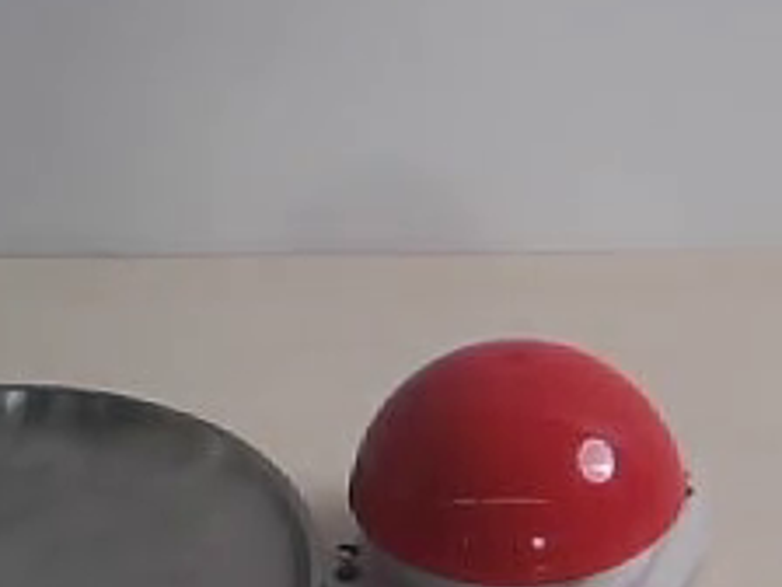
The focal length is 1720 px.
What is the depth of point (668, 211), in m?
0.718
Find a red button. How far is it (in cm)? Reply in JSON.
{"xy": [514, 466], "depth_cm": 45.0}
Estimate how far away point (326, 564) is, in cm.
51.3
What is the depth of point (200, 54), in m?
0.697
